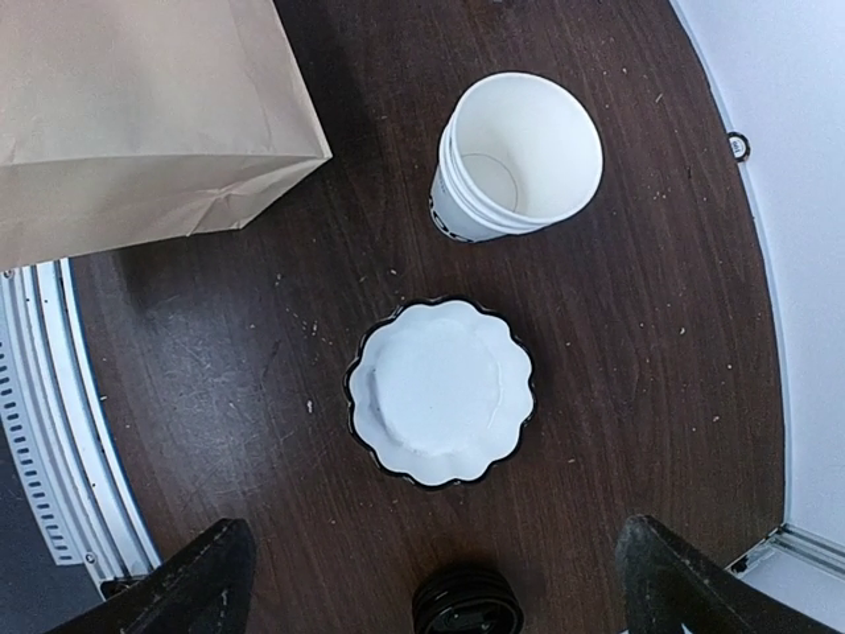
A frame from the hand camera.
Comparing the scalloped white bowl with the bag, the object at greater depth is the scalloped white bowl.
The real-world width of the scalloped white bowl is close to thirteen centimetres.
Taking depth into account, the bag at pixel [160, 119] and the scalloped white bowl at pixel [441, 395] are twenty-seven centimetres apart.
